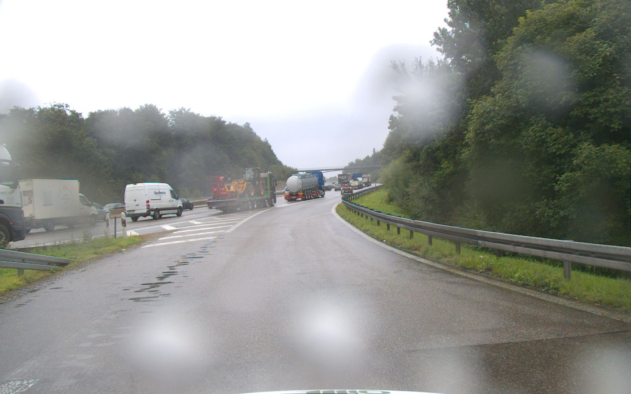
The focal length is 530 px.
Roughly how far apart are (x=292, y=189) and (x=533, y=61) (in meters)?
53.8

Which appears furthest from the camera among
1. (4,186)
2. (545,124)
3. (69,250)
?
(4,186)

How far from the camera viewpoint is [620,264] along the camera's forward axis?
23.6ft

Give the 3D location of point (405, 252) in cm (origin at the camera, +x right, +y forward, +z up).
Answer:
(218, 1368, -144)

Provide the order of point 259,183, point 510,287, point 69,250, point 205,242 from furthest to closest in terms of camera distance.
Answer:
point 259,183 > point 205,242 > point 69,250 > point 510,287

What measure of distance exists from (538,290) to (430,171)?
81.1ft

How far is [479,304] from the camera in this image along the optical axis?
7.22 m

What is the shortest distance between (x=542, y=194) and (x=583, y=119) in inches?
87.1

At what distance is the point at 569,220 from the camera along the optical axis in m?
13.5

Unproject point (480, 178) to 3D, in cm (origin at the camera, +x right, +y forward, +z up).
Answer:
(446, 1478, 40)

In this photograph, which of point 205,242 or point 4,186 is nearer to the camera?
point 205,242

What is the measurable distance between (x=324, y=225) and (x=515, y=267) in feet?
50.3

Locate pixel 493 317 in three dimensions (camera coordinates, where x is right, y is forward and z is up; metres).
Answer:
(2.12, 6.49, -1.44)

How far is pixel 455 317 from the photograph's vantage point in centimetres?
657

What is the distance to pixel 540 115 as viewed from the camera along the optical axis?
13.6 metres

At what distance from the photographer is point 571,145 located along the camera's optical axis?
13003mm

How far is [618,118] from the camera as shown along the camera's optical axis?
39.3 feet

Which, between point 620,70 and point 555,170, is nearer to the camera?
point 620,70

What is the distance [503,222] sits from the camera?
1569 centimetres

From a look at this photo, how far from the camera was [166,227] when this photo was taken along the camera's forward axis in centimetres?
2701

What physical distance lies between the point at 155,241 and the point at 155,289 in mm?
9951

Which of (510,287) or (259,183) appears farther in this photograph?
(259,183)

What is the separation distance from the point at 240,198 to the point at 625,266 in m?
37.9
